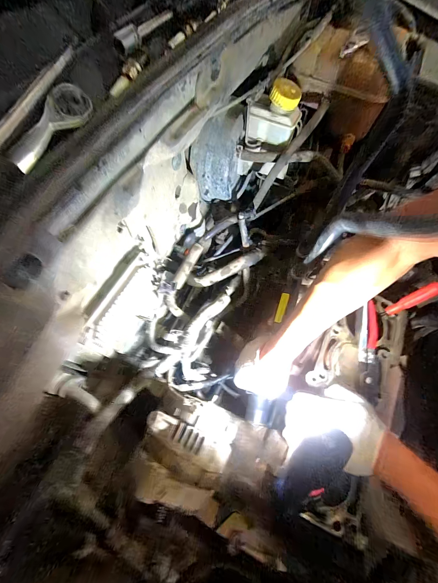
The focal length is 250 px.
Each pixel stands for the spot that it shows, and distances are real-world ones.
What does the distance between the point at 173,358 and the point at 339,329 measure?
1.068ft

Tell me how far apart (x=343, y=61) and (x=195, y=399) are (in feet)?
2.062

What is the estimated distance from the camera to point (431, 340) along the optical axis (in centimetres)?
51.5

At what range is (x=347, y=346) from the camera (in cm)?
47.7

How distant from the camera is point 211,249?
31.69 inches

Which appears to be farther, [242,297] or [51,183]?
[242,297]

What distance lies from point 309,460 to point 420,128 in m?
0.631

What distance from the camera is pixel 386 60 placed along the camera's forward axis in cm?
61.4

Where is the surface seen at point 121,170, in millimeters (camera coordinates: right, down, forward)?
(-102, -127, 258)

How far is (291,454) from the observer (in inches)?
15.25

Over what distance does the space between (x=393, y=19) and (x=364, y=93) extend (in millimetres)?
292

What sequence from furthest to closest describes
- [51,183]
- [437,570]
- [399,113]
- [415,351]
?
1. [415,351]
2. [399,113]
3. [437,570]
4. [51,183]

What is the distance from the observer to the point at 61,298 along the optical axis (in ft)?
1.029

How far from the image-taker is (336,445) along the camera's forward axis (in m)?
0.383

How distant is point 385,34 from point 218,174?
52.0 centimetres

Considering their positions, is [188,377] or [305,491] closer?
[305,491]

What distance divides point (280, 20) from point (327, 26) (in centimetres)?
9.7

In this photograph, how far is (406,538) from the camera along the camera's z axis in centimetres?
38.7

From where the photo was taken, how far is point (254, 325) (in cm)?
64.5

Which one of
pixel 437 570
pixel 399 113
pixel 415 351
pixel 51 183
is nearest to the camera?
pixel 51 183

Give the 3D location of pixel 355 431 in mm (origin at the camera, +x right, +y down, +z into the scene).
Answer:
(210, 216, 380)

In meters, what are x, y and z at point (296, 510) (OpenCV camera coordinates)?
(0.116, 0.330, 0.368)

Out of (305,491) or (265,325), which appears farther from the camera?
(265,325)
